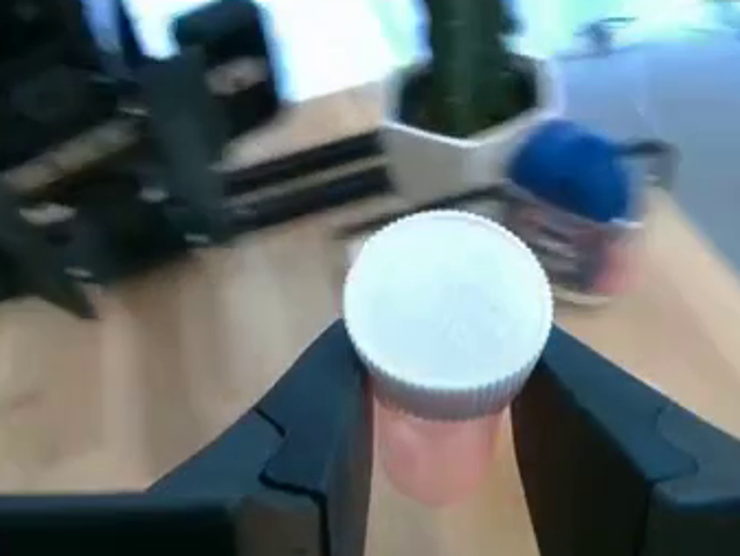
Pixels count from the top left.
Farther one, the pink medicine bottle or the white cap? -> The pink medicine bottle.
